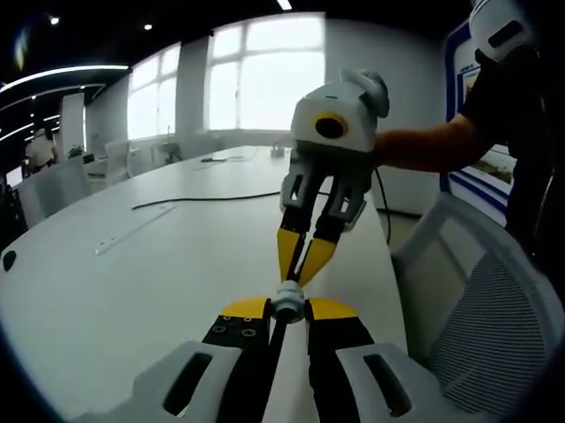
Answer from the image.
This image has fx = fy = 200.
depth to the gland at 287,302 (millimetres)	109
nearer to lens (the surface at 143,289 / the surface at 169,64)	surface at 143,289
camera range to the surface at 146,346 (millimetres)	154
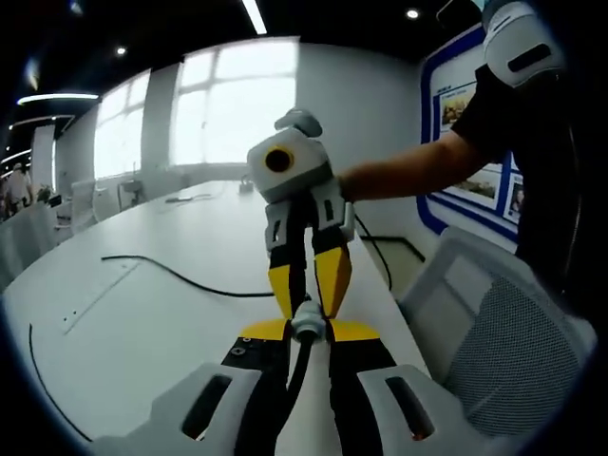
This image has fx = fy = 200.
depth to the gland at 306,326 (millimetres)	107
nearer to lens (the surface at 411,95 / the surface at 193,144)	surface at 411,95
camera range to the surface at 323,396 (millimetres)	160
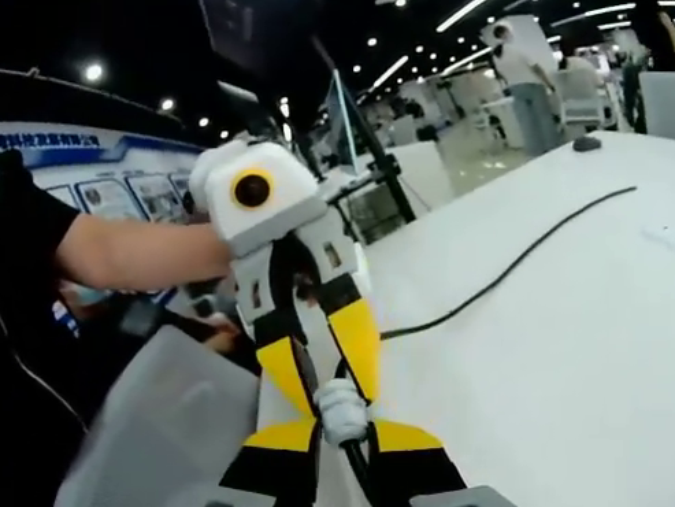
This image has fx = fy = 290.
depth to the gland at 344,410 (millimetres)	104
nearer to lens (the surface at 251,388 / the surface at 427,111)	surface at 251,388
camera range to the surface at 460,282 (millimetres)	369
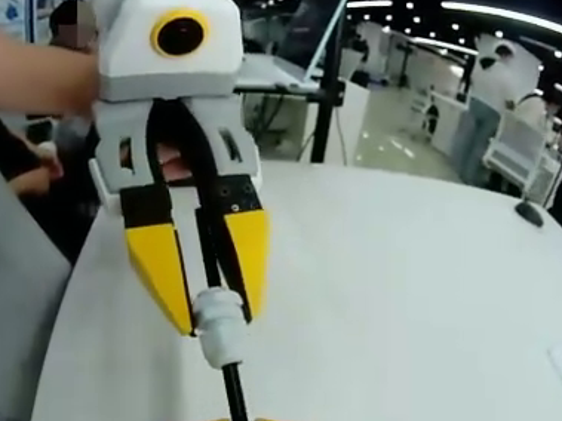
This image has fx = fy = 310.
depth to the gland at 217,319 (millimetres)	112
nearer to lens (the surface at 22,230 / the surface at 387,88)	surface at 22,230
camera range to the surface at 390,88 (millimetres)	5399
